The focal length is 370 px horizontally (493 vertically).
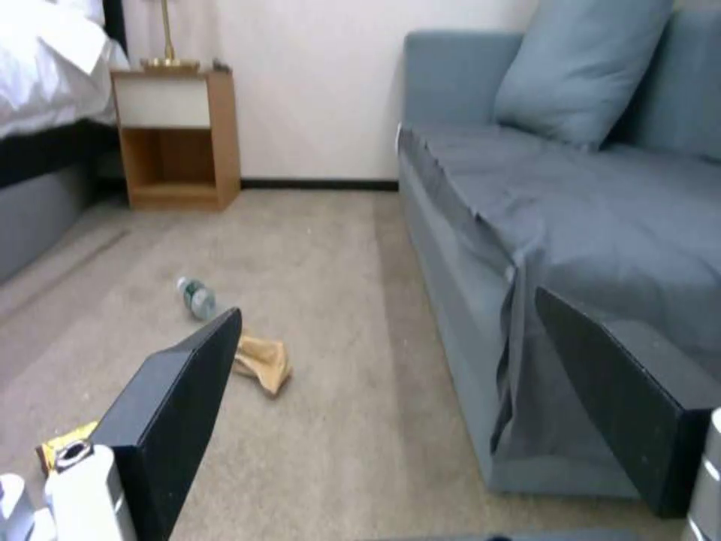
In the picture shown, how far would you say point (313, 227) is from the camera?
148.8 centimetres

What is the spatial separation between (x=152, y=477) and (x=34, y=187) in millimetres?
1536

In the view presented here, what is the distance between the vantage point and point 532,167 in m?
0.788

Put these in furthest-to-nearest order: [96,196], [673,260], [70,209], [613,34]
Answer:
1. [96,196]
2. [70,209]
3. [613,34]
4. [673,260]

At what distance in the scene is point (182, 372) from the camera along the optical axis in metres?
0.081

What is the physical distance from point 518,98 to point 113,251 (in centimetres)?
147.4

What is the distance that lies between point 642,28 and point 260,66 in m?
1.477

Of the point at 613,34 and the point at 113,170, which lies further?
the point at 113,170

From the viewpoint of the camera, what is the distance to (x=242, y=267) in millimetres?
1183

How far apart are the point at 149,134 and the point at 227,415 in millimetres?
1424

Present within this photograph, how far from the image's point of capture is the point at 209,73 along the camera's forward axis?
1.475m

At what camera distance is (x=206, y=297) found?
2.982 feet

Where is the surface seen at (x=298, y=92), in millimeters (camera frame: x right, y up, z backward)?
(-298, 634, -1795)

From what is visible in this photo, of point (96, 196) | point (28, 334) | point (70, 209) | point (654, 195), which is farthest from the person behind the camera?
point (96, 196)

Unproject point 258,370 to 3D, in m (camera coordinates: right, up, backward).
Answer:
(-0.199, -0.153, -0.728)

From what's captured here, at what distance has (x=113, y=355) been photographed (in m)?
0.806

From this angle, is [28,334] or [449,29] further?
[449,29]

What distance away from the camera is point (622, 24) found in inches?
39.69

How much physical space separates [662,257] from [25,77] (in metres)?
1.544

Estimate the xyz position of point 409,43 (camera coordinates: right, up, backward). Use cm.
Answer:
(21.7, 73.3, -161.6)

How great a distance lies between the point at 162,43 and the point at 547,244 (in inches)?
74.12

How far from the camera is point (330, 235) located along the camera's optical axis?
1415 mm
